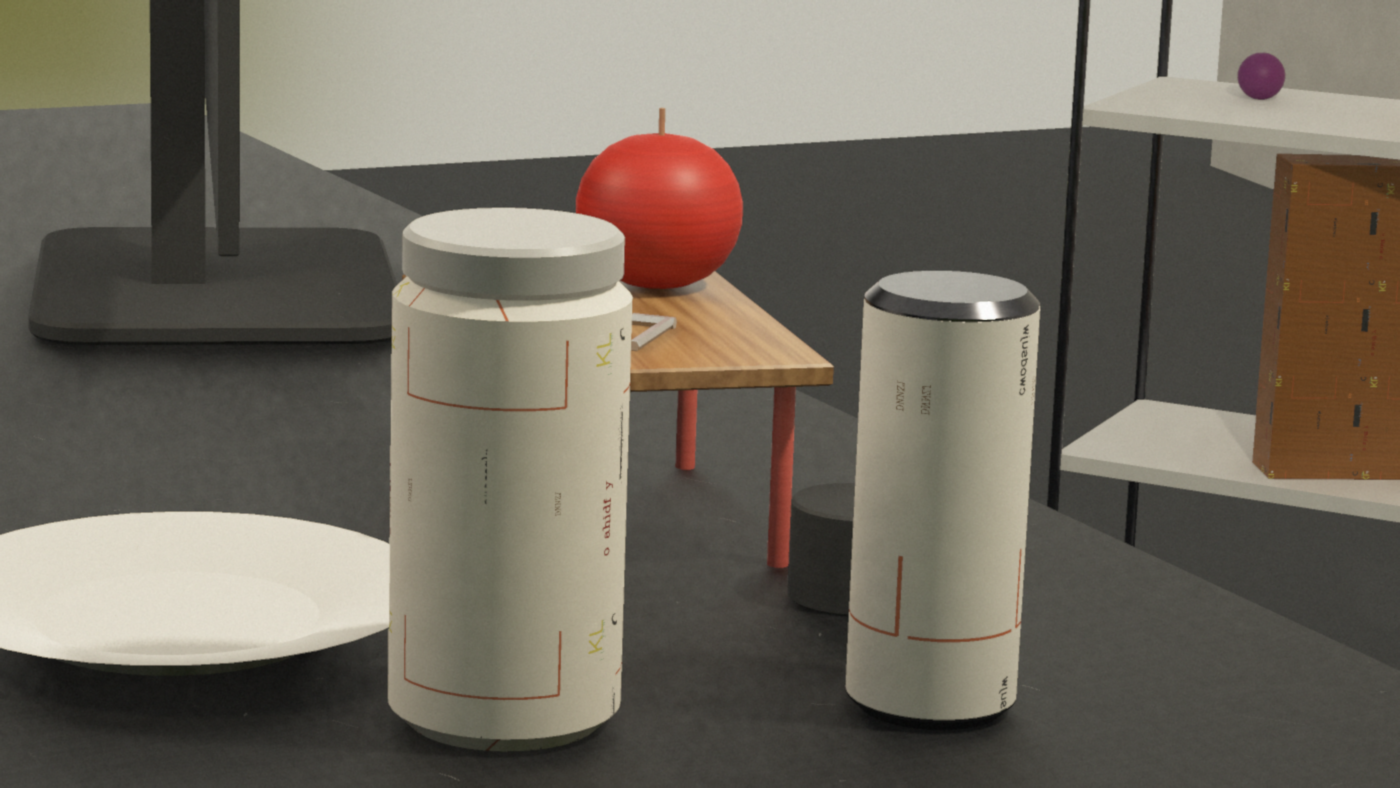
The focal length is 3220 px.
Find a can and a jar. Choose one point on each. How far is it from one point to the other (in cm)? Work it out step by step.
Can: pixel (941, 498), depth ≈ 96.3 cm
Jar: pixel (508, 477), depth ≈ 92.8 cm
Offset across the image ≈ 12.8 cm
Depth offset = 96.3 - 92.8 = 3.5 cm
Distance = sqrt(offset across the image^2 + depth offset^2) = sqrt(12.8^2 + 3.5^2) = 13.3 cm
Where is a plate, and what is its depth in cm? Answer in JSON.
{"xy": [188, 591], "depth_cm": 108.0}
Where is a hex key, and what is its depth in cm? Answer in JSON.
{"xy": [653, 332], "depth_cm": 113.9}
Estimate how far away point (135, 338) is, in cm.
143.1
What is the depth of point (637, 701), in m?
1.001
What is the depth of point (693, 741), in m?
0.969
